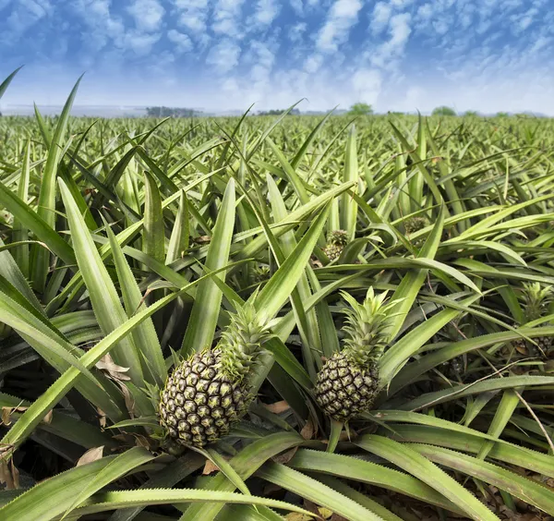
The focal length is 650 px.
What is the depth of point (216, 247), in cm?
140.1
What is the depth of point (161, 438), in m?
1.123
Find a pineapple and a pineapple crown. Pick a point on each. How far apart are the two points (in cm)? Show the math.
Pineapple: pixel (212, 384), depth ~ 107.0 cm
Pineapple crown: pixel (367, 327), depth ~ 115.3 cm
Offset in the image plane ~ 28.0 cm
Depth offset = 115.3 - 107.0 = 8.3 cm
Straight-line distance = sqrt(offset in the image plane**2 + depth offset**2) = sqrt(28.0**2 + 8.3**2) = 29.2 cm
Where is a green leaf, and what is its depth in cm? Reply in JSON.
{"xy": [50, 190], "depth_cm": 160.7}
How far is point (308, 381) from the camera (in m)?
1.288
